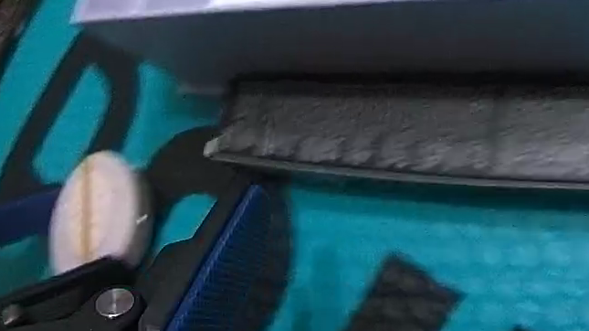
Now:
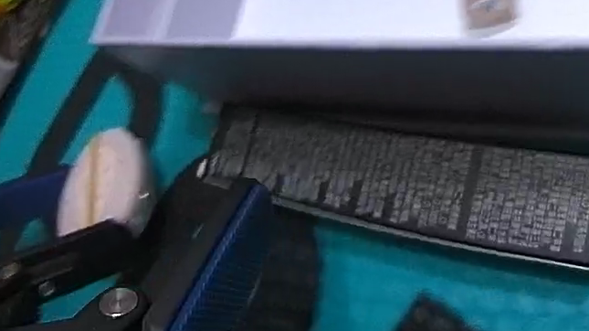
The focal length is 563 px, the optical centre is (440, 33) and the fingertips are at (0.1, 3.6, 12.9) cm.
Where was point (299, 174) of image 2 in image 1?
[271, 131]
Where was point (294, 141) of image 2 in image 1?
[266, 101]
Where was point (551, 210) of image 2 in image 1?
[509, 161]
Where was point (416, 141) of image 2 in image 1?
[381, 101]
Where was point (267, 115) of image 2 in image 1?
[240, 82]
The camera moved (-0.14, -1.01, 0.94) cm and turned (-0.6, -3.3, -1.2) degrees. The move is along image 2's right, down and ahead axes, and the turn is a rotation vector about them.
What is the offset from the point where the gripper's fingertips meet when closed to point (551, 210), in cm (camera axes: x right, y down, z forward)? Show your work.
Match in image 1: (509, 161)
Lens distortion: too large to triangulate
Depth ≈ 12.2 cm
Right of the camera ≈ 2.5 cm
Down from the camera ≈ 4.0 cm
From the fingertips = (right, down, depth) − fingertips = (2.5, 4.0, 12.2) − (0.1, 3.6, 12.9) = (2.4, 0.4, -0.7) cm
Would the fingertips close on that exact spot? maybe
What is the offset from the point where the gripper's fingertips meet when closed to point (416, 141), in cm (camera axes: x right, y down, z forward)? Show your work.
Match in image 1: (381, 101)
Lens distortion: small
With the camera's turn undone = (381, 101) rotated by (0.6, 3.3, 1.2) degrees = (412, 94)
Parallax in y = 94 − 141 = -47 px
Pixels from centre = 94 − 33 = 61 px
Depth = (focal length × move down − pixels from centre × move ahead) / parallax = (563 × (-1.01) − 61 × 0.94) / (-47) = (-568.63 − 57.34) / (-47) = -625.97 / (-47) = 13.3 cm
Right of the camera = (x − centre x) × depth / focal length = (416 − 440) × 13.3 / 563 = -0.6 cm
Down from the camera = (y − centre y) × depth / focal length = (141 − 33) × 13.3 / 563 = 2.6 cm
From the fingertips = (right, down, depth) − fingertips = (-0.6, 2.6, 13.3) − (0.1, 3.6, 12.9) = (-0.7, -1.0, 0.4) cm
Would the fingertips close on that exact spot? maybe
